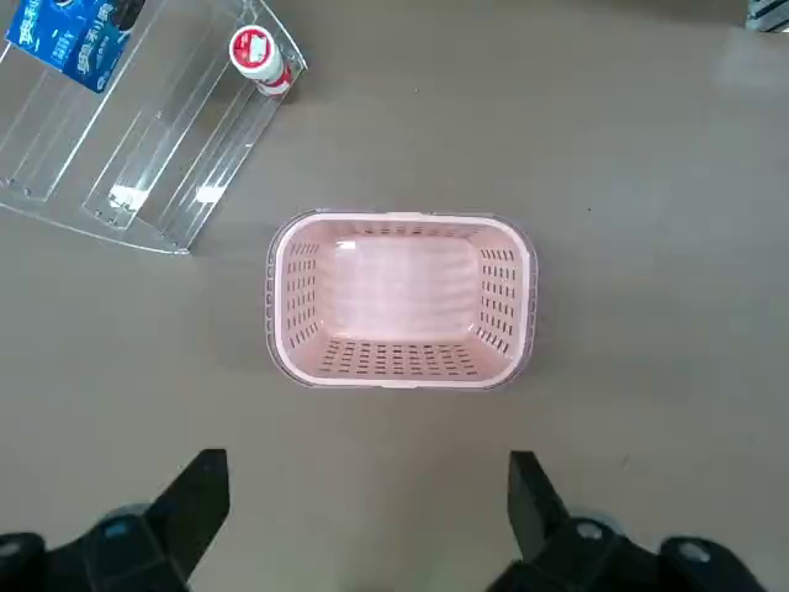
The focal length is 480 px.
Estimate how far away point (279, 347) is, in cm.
53.3
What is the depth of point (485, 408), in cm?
73.2
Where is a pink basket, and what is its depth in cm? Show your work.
Position in the image: (402, 371)
Opposite edges: (265, 296), (535, 303)
Apparent size = √((535 − 265)² + (303 − 296)²) = 270 px
Actual size ≈ 30.1 cm
Distance from the camera = focal length × actual size ÷ apparent size = 480 × 30.1 ÷ 270 = 53.5 cm
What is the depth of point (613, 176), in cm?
69.4
